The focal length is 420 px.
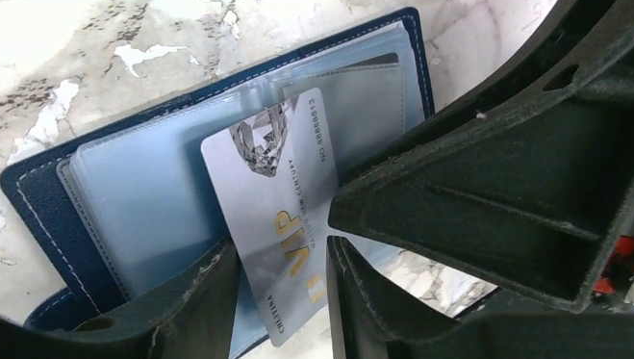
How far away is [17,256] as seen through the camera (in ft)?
0.384

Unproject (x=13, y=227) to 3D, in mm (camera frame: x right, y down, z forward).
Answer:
(-87, 14, 115)

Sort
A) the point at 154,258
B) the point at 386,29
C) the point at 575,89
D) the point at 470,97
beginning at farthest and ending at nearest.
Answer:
the point at 386,29 → the point at 470,97 → the point at 154,258 → the point at 575,89

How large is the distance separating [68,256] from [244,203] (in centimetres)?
5.5

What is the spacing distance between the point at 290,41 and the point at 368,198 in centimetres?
6.4

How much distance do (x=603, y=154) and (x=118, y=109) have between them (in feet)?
0.462

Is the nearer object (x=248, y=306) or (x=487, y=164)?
(x=487, y=164)

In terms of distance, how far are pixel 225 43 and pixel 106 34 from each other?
0.120 feet

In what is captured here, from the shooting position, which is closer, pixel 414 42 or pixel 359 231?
pixel 359 231

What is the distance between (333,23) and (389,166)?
62 mm

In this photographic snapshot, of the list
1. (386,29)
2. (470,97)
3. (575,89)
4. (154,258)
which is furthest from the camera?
(386,29)

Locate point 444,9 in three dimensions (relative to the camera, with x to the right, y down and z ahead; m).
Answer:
(0.058, -0.077, 0.192)

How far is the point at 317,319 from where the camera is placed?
18.9 cm

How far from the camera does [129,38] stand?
0.123m

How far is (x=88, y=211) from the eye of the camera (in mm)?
118

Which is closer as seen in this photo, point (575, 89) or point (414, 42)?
point (575, 89)

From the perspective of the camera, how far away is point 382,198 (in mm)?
140

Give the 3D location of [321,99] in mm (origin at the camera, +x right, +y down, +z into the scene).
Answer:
(2, -29, 155)

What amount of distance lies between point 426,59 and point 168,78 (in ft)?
0.382

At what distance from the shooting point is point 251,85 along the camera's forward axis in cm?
14.3

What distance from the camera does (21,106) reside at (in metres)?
0.111

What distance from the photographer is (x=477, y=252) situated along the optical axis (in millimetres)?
136

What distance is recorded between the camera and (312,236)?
0.539 feet
